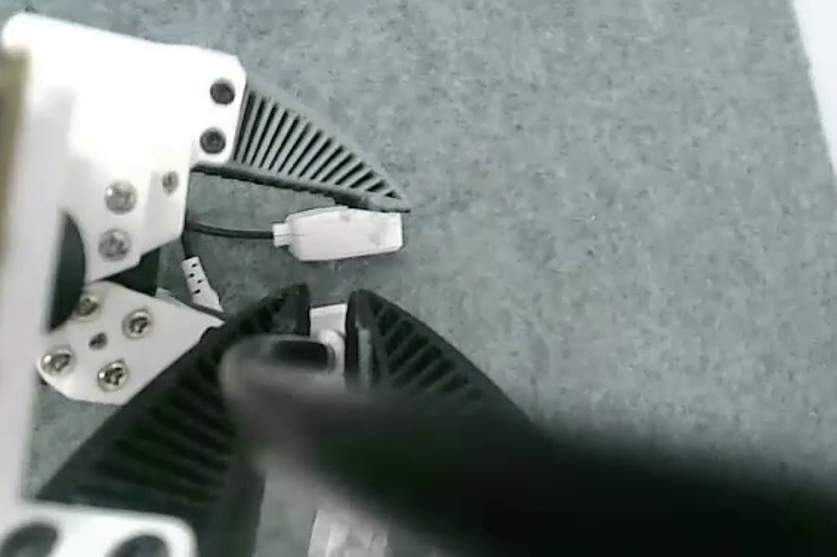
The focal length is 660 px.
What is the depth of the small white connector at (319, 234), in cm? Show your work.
Actual size ≈ 5.8 cm
Opposite edges: (273, 239), (401, 226)
Size in the image = √((401 − 273)² + (239 − 226)²) = 129 px
Distance = focal length × actual size / size in the image = 660 × 5.8 / 129 = 29.7 cm
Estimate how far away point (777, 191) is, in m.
0.404
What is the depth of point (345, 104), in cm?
32.3
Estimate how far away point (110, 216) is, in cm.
11.7
